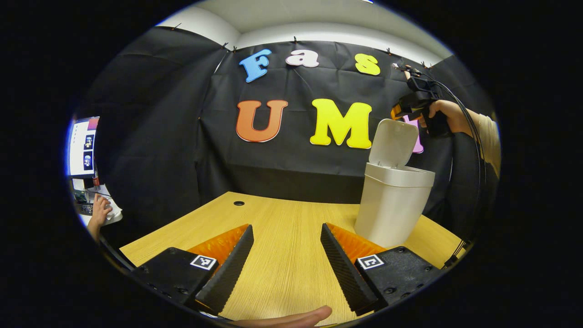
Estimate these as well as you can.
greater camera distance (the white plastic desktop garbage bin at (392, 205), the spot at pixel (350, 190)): the spot at pixel (350, 190)
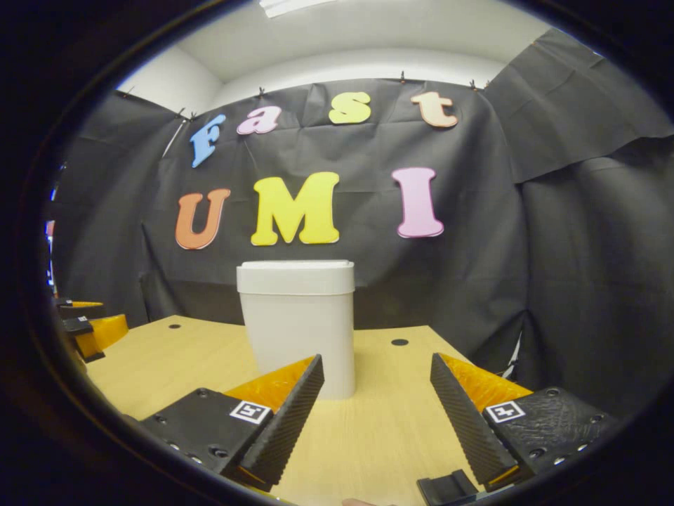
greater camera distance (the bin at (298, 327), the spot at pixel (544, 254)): the spot at pixel (544, 254)
